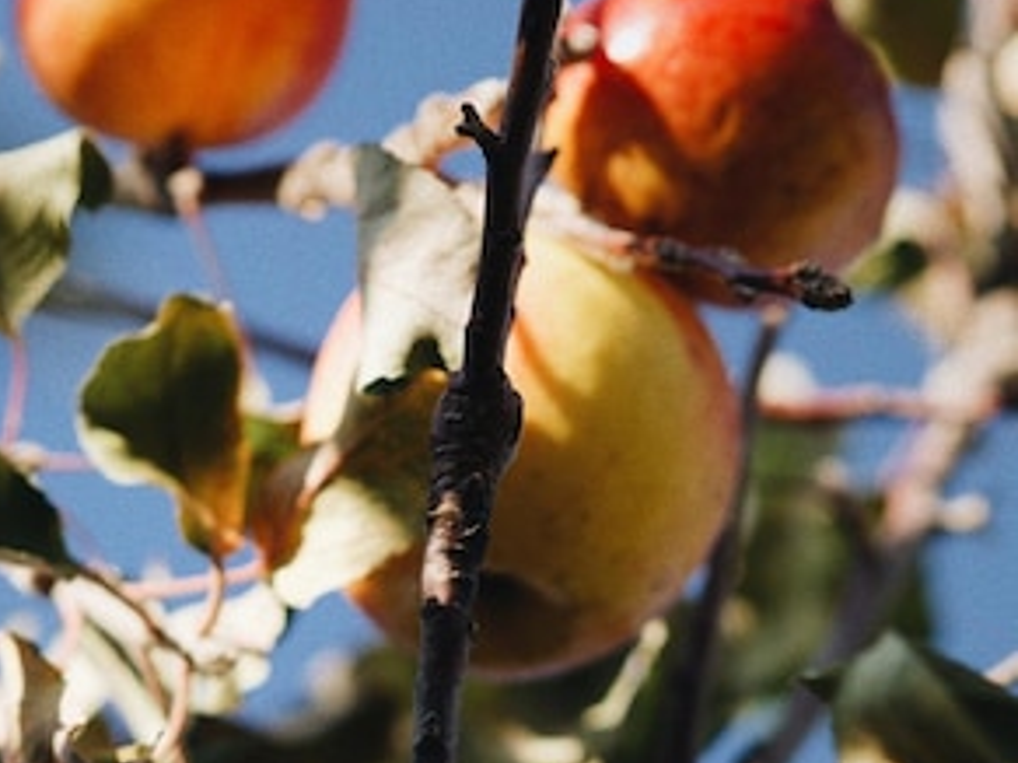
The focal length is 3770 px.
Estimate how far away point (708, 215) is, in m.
0.703
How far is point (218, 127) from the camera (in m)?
0.830
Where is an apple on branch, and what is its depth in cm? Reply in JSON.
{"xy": [561, 484], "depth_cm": 66.7}
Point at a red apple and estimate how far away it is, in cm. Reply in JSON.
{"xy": [725, 113], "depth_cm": 69.5}
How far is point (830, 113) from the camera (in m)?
0.707
